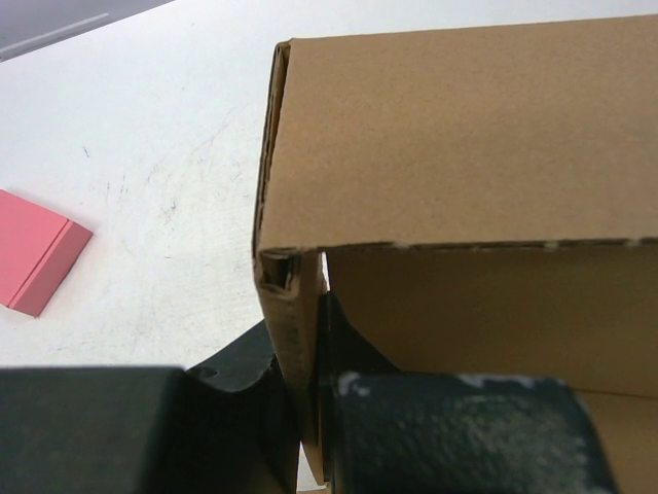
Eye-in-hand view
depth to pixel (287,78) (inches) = 3
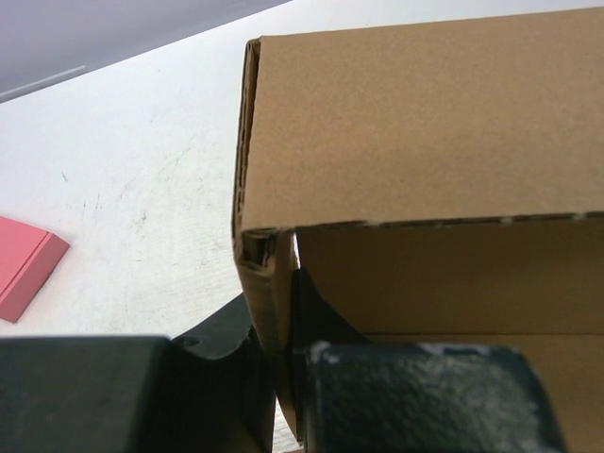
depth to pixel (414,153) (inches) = 3
